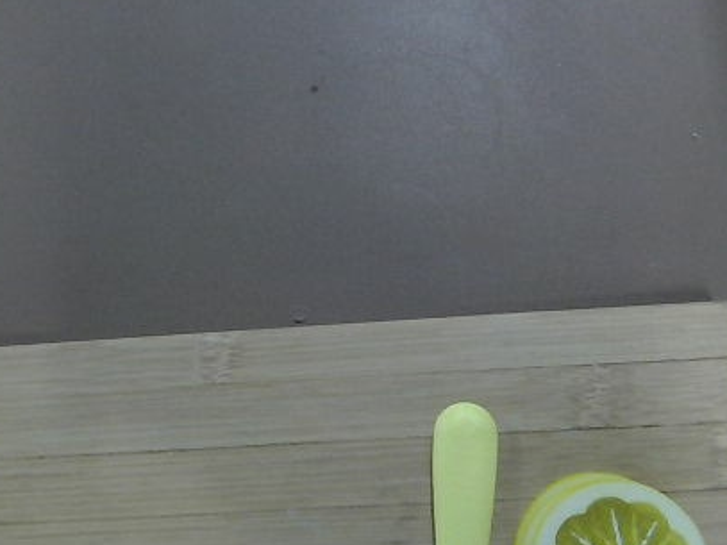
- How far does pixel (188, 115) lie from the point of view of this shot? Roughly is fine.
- Around 34 cm.
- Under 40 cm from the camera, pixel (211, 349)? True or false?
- True.
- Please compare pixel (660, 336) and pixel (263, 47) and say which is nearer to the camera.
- Pixel (660, 336).
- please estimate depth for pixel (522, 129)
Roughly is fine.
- Around 33 cm.
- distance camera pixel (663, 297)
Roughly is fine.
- Around 32 cm.
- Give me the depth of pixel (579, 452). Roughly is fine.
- Around 29 cm.
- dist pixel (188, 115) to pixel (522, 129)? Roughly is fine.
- Around 14 cm.
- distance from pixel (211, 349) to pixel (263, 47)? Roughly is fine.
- Around 13 cm.
